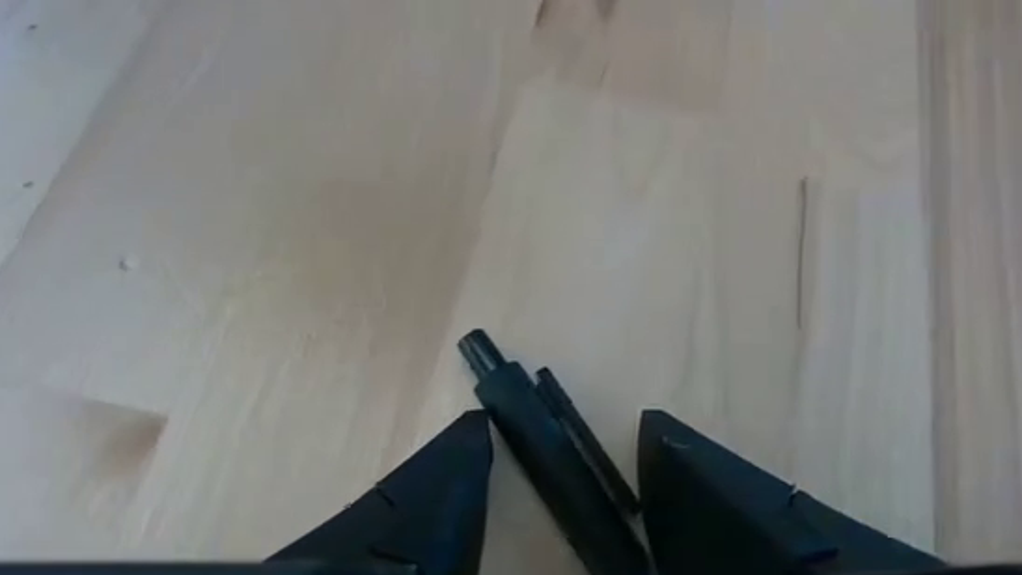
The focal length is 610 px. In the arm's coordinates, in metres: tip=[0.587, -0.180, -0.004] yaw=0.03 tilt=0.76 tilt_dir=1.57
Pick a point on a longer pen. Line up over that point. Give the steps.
Longer pen: pixel (498, 391)
Going straight down, the gripper lands at: (561, 447)
Error right in the picture: about -0.011 m
Error up in the picture: about 0.007 m
Picture right, in the arm's axes = (cos(yaw), sin(yaw)) = (cos(0.03), sin(0.03)) = (1.000, 0.030)
Picture up, in the arm's axes = (-sin(yaw), cos(yaw)) = (-0.030, 1.000)
Move = error right * picture right + error up * picture up = -0.011 * (1.000, 0.030) + 0.007 * (-0.030, 1.000) = (-0.011, 0.007) m
New position = tip + move = (0.587, -0.180) + (-0.011, 0.007) = (0.576, -0.173) m
Length of the move = sqrt((-0.011)^2 + 0.007^2) = 0.013 m
Lined up before moving (within 0.02 m)? 0.013 < 0.02, so yes
